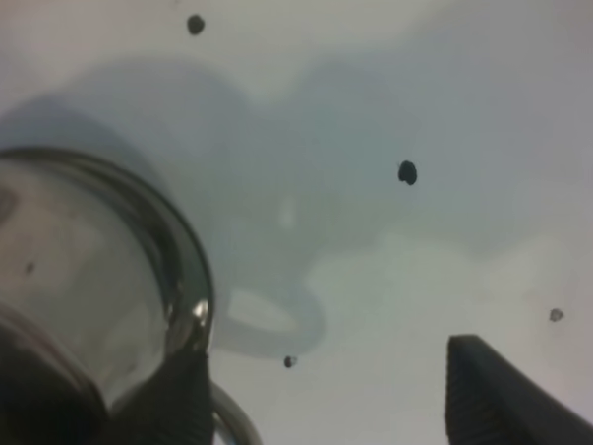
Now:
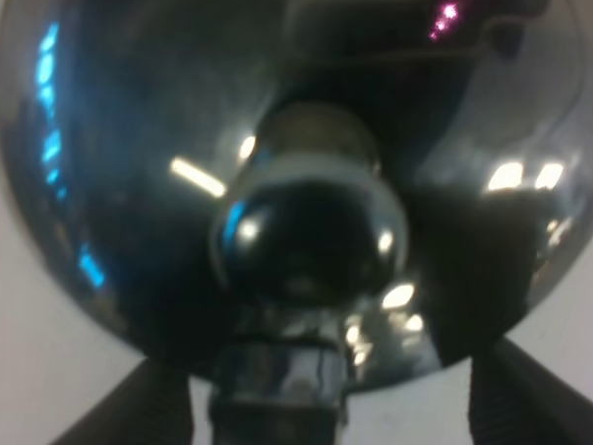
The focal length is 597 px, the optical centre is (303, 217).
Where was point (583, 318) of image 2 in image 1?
out of view
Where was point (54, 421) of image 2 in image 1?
out of view
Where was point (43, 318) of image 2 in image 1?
out of view
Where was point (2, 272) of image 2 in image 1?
out of view
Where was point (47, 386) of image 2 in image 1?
out of view
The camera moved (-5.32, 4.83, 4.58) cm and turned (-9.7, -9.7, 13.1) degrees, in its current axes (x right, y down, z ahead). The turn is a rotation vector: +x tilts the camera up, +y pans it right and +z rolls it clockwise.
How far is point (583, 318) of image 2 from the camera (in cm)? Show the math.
Match in image 1: out of view, so can't triangulate
Depth by eye ~ 18.1 cm
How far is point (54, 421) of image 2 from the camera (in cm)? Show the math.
Match in image 1: out of view, so can't triangulate
Depth by eye ~ 19.8 cm
